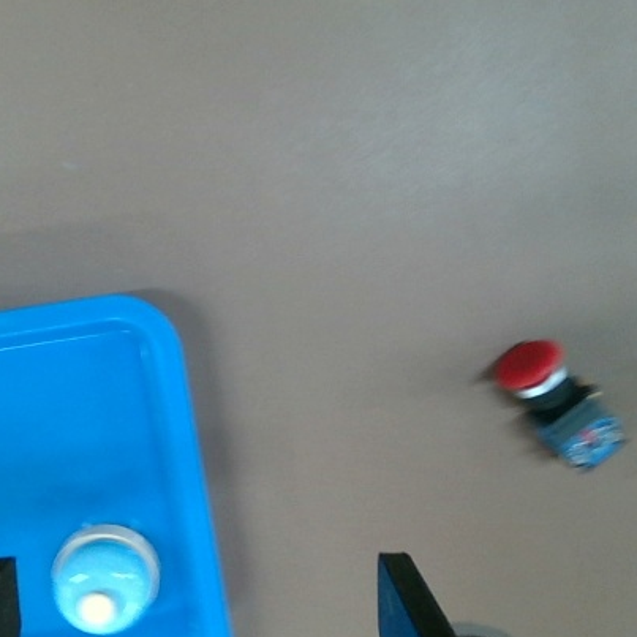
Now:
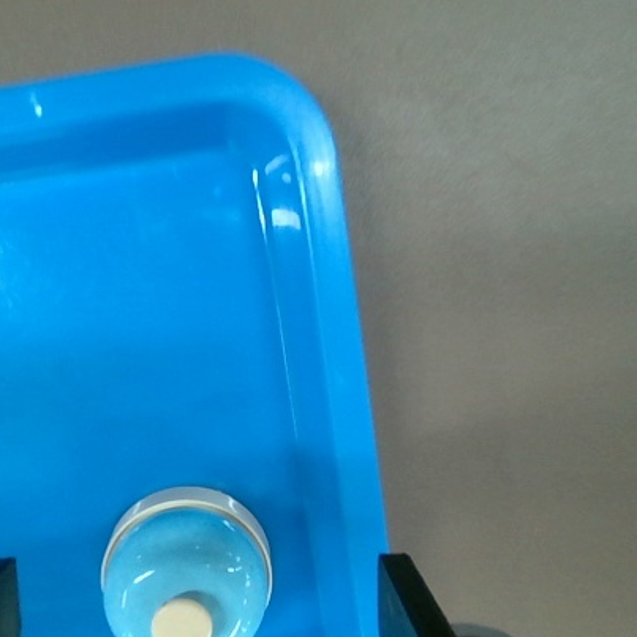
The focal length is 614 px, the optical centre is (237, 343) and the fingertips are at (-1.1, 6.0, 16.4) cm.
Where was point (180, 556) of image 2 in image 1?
[96, 569]
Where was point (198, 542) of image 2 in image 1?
[108, 560]
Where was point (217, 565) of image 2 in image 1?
[117, 574]
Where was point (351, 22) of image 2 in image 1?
[201, 252]
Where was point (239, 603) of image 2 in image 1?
[131, 594]
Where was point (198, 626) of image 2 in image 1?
[106, 608]
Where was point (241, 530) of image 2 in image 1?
[135, 552]
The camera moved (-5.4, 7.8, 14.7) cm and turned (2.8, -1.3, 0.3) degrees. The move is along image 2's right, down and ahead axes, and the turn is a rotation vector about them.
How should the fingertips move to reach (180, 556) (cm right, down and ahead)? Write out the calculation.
In image 1: (96, 569)
Lens distortion: small
Without the rotation = (96, 569) rotated by (-2.8, 1.3, -0.3) degrees = (109, 603)
Disparity in x = 109 - 180 = -71 px
Pixels from centre = 109 - 237 = -128 px
Depth = (focal length * move right - pixels from centre * move ahead) / disparity = (614 * (-5.4) - (-128) * 14.7) / (-71) = (-3315.6 - (-1881.6)) / (-71) = -1434 / (-71) = 20.2 cm
Right of the camera = (x - centre x) * depth / focal length = (180 - 237) * 20.2 / 614 = -1.9 cm
Down from the camera = (y - centre y) * depth / focal length = (556 - 343) * 20.2 / 614 = 7.0 cm
From the fingertips = (right, down, depth) - fingertips = (-1.9, 7.0, 20.2) - (-1.1, 6.0, 16.4) = (-0.8, 1.0, 3.8) cm
Would closing now pinch that exact spot? no
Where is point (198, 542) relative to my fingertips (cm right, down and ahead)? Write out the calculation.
In image 1: (108, 560)
Lens distortion: small
Without the rotation = (108, 560) rotated by (-2.8, 1.3, -0.3) degrees = (121, 594)
Disparity in x = 121 - 198 = -77 px
Pixels from centre = 121 - 237 = -116 px
Depth = (focal length * move right - pixels from centre * move ahead) / disparity = (614 * (-5.4) - (-116) * 14.7) / (-77) = (-3315.6 - (-1705.2)) / (-77) = -1610.4 / (-77) = 20.9 cm
Right of the camera = (x - centre x) * depth / focal length = (198 - 237) * 20.9 / 614 = -1.3 cm
Down from the camera = (y - centre y) * depth / focal length = (542 - 343) * 20.9 / 614 = 6.8 cm
From the fingertips = (right, down, depth) - fingertips = (-1.3, 6.8, 20.9) - (-1.1, 6.0, 16.4) = (-0.2, 0.8, 4.5) cm
Would closing now pinch that exact spot? no
